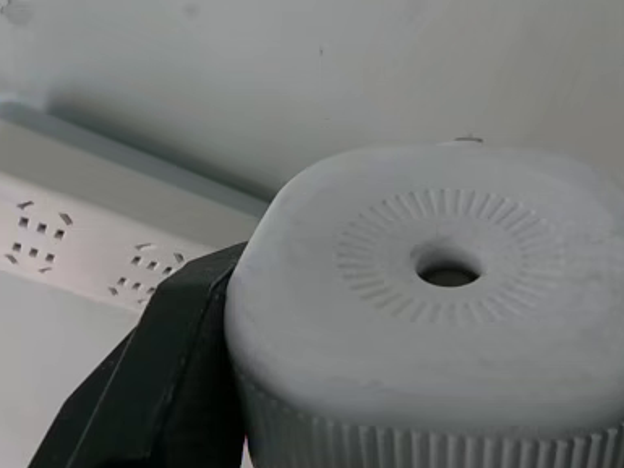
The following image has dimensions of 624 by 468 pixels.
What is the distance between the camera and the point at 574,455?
2.48 inches

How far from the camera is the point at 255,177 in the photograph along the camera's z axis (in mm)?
254

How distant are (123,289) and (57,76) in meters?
0.095

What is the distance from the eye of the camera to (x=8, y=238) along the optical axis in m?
0.259

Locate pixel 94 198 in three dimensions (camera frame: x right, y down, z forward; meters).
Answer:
(-0.075, -0.013, 0.229)

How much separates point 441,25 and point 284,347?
0.135m

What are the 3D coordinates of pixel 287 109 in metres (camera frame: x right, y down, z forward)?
(-0.008, -0.043, 0.218)

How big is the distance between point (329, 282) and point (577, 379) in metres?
0.030

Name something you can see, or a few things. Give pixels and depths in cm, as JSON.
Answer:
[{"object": "strip", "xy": [94, 225], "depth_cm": 24.2}]

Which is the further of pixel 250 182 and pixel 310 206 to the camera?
pixel 250 182

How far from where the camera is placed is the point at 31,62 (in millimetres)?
223

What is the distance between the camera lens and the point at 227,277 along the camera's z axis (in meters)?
0.087

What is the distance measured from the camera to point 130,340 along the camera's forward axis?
7.3cm

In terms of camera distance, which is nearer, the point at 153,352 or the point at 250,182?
the point at 153,352

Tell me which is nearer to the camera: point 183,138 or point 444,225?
point 444,225

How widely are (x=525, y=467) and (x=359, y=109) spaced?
0.161 metres

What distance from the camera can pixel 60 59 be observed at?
0.721 feet

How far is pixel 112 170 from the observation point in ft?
0.756
